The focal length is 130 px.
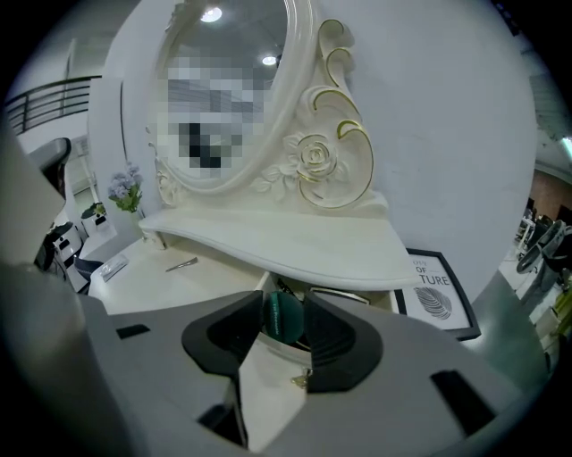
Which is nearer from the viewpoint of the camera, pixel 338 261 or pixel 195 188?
pixel 338 261

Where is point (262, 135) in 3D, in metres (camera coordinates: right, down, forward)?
(-0.042, -0.150, 0.198)

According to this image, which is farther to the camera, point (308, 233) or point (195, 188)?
point (195, 188)

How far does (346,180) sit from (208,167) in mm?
290

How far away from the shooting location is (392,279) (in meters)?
0.105

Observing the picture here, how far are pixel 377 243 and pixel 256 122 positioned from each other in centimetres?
26.0

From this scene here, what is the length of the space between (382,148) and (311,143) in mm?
114

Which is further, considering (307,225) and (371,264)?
(307,225)

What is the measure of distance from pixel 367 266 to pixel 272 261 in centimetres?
10.4

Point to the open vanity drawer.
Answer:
(269, 376)

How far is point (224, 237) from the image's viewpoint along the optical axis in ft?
0.671

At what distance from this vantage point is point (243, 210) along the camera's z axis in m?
0.297

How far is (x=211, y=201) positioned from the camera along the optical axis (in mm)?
319

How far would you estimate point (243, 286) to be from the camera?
0.751 ft

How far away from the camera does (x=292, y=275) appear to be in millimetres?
135

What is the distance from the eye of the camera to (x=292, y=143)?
0.630 ft

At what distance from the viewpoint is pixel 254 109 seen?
0.600ft

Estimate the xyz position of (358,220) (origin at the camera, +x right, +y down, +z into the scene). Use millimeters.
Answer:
(117, -9, 208)
